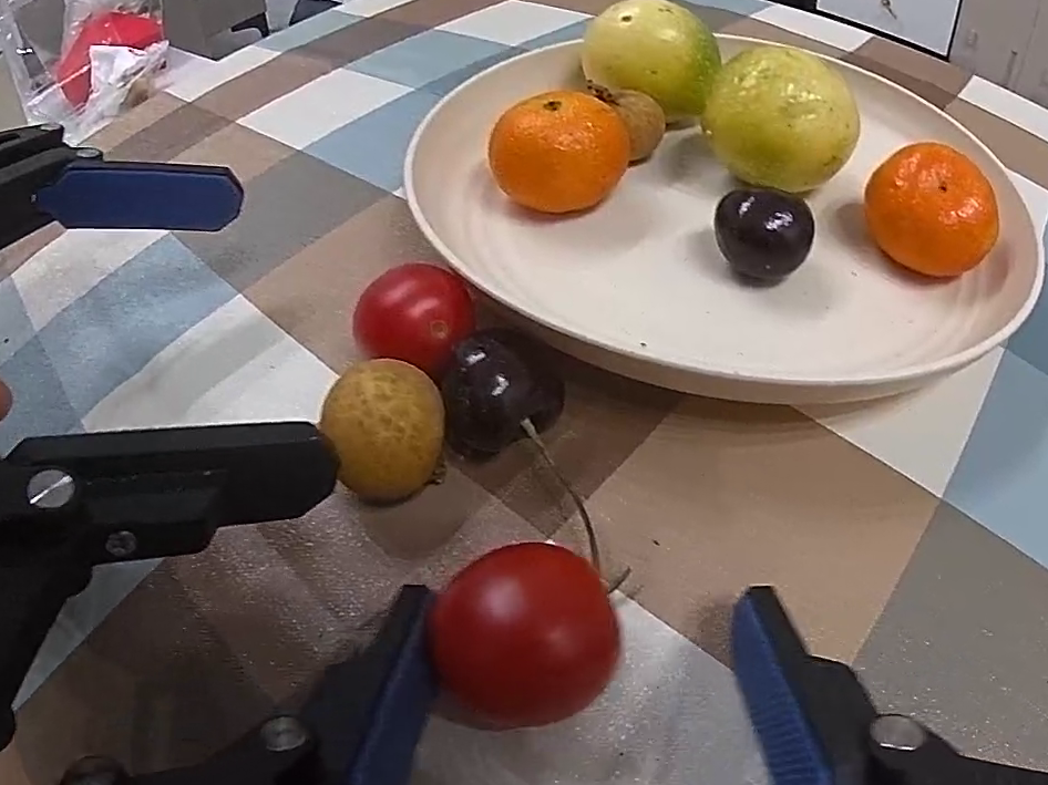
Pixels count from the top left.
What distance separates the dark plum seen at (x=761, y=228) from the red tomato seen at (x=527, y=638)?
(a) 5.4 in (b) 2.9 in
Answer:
a
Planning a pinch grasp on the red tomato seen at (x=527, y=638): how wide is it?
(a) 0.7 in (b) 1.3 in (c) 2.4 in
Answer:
b
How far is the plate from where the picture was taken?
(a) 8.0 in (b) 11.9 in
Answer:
a
